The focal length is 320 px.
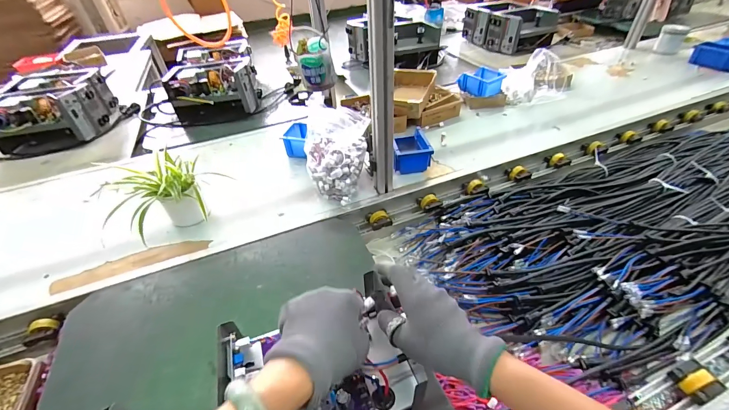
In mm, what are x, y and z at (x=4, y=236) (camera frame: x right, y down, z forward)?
(-903, 79, 811)

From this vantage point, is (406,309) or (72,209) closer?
(406,309)

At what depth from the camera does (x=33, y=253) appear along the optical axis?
78.6 centimetres

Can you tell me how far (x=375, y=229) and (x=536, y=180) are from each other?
501 millimetres

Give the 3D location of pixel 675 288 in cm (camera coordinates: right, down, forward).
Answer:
(62.2, 16.8, 64.7)

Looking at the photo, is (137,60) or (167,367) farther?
(137,60)

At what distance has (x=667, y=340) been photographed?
1.940ft

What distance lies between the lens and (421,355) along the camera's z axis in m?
0.316

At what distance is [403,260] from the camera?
766mm

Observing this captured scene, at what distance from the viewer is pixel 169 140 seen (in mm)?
1172

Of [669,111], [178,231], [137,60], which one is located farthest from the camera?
[137,60]

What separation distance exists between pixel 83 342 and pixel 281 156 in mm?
639

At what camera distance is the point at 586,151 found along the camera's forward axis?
3.275ft

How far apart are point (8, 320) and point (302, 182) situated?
66.6 centimetres

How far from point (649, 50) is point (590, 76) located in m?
0.396

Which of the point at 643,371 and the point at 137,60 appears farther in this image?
the point at 137,60

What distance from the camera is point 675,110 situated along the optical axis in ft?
3.584

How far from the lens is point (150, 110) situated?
4.269ft

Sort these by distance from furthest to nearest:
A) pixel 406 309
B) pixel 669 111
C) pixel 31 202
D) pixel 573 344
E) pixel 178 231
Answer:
pixel 669 111 → pixel 31 202 → pixel 178 231 → pixel 573 344 → pixel 406 309

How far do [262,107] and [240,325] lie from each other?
90.5cm

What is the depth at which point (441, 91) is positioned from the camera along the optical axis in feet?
3.849

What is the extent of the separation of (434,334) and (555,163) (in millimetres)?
851

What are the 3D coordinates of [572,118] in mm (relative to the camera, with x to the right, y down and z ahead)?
(711, -295, 1105)
